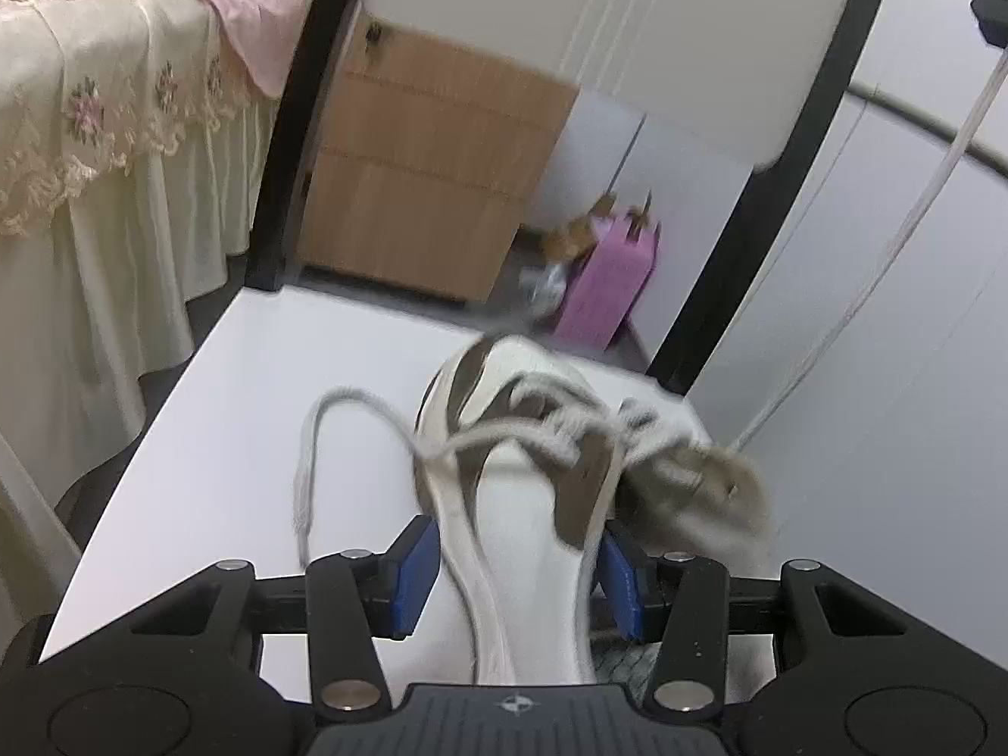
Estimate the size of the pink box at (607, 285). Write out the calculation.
Real span ≈ 27.5 cm
Endpoints: (583, 346), (629, 232)
Span in the image = √((629 − 583)² + (346 − 232)²) = 123 px
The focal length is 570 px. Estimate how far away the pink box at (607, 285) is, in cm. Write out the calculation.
Distance from the camera = focal length × real span / span in the image = 570 × 27.5 / 123 = 127.4 cm
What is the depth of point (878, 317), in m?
0.62
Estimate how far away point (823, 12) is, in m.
0.28
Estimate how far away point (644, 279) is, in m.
1.17
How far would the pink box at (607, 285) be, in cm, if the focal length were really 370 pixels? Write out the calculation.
Distance from the camera = focal length × real span / span in the image = 370 × 27.5 / 123 = 82.7 cm
